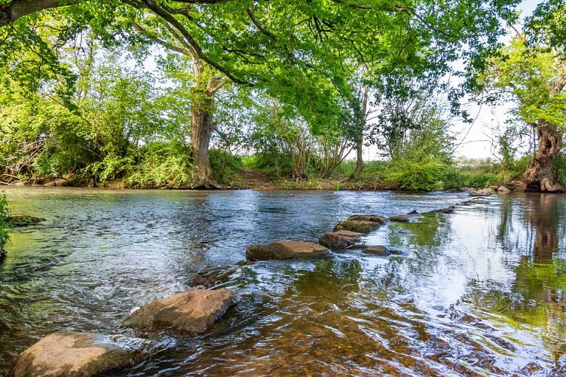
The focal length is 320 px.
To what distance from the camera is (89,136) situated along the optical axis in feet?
66.4

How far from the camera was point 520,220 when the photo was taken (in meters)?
8.30

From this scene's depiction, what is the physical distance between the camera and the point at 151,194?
16000 millimetres

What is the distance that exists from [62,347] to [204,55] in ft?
26.8

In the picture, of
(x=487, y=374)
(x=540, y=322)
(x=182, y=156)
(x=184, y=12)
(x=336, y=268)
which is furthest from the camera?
(x=182, y=156)

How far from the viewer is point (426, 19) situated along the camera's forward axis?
730 centimetres

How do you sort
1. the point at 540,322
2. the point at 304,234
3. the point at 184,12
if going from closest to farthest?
the point at 540,322, the point at 304,234, the point at 184,12

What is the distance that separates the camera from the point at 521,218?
8.73 m

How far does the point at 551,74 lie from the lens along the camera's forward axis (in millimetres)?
20484

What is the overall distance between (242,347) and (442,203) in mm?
13189

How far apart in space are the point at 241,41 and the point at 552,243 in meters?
8.22

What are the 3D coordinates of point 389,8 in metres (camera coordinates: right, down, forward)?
(2.33, -3.94, 6.94)

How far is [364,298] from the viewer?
3.05 meters

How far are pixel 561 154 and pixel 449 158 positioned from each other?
319 inches

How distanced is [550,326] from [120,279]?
161 inches

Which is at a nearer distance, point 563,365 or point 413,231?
point 563,365

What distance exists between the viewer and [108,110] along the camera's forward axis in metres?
20.4

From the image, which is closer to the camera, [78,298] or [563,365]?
[563,365]

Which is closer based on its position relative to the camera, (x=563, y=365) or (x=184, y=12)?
(x=563, y=365)

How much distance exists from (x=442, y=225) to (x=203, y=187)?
15.6 meters

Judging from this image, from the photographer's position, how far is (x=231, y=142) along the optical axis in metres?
23.4

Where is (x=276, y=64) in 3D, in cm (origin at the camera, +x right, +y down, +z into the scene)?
(-19, -351, 896)

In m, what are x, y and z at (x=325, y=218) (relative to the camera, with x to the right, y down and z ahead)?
(1.19, 0.84, 8.89)
